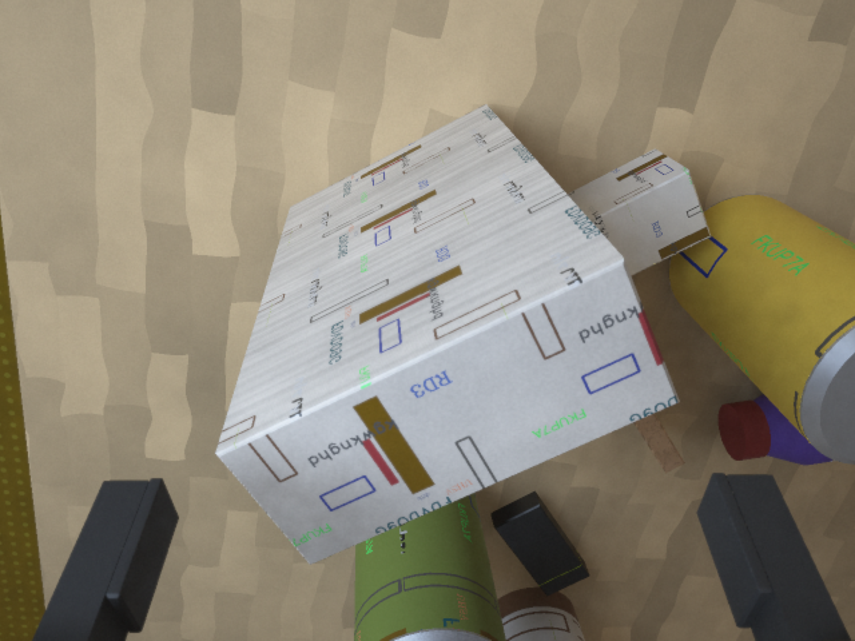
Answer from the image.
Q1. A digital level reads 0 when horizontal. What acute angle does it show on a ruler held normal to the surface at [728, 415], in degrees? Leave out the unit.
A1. 0

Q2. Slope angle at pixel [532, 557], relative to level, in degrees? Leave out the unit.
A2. 0

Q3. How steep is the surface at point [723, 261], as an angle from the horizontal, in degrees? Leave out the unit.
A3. 90

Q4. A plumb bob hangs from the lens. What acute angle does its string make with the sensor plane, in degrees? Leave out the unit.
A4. 62

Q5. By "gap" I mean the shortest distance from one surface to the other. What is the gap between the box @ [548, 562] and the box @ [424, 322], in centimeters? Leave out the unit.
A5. 17.0

